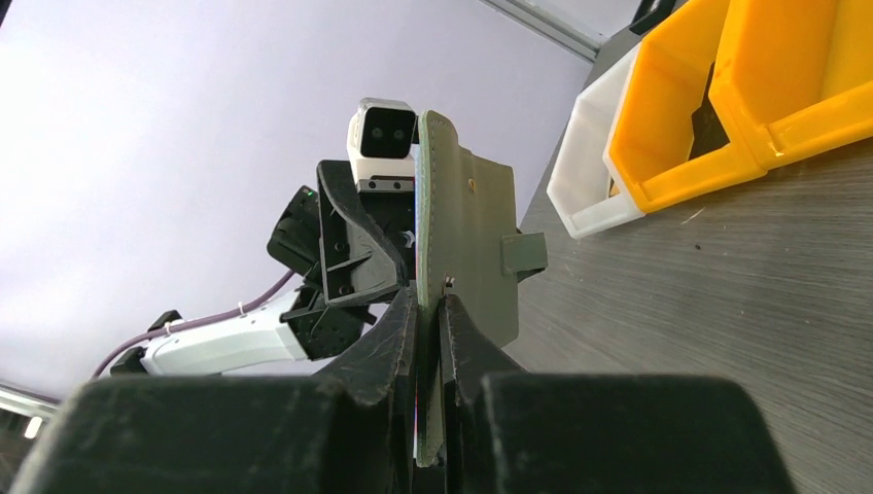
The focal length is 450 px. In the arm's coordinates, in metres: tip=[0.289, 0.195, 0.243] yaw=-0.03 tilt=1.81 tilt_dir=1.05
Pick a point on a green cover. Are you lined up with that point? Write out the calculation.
Green cover: at (468, 238)
Spot straight below the gripper: below the image
Gap right in the image: about 0.022 m
Gap up in the image: about 0.012 m
Image right, in the arm's axes = (cos(yaw), sin(yaw)) = (cos(-0.03), sin(-0.03)) = (1.000, -0.030)
Image up, in the arm's axes = (-sin(yaw), cos(yaw)) = (0.030, 1.000)
Move = gap right * image right + gap up * image up = 0.022 * (1.000, -0.030) + 0.012 * (0.030, 1.000) = (0.022, 0.011) m
Target = tip + move = (0.289, 0.195) + (0.022, 0.011) = (0.311, 0.206) m
Distance to move = sqrt(0.022^2 + 0.011^2) = 0.025 m
Lined up (within 0.02 m)? 0.025 >= 0.02, so no
